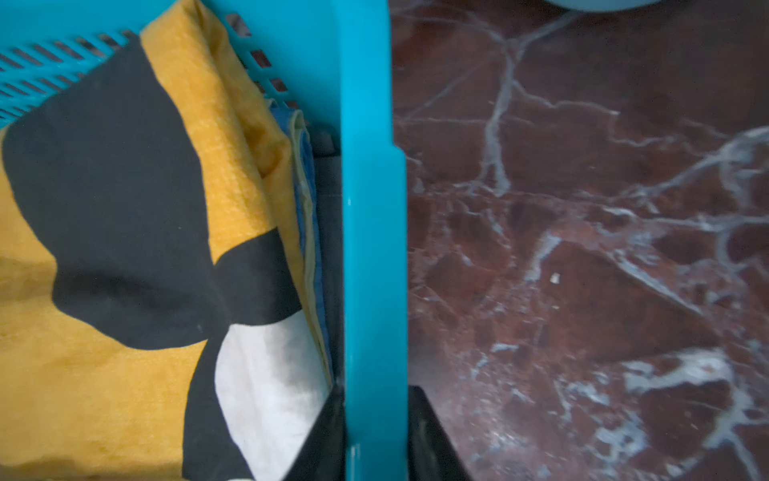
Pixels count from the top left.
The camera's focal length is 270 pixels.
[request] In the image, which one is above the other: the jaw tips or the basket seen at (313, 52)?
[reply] the basket seen at (313, 52)
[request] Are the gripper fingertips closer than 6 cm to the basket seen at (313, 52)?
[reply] no
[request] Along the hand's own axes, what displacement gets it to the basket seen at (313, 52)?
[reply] left 2.6 cm, up 10.3 cm, forward 6.5 cm
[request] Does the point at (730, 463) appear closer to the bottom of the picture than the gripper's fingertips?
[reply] yes
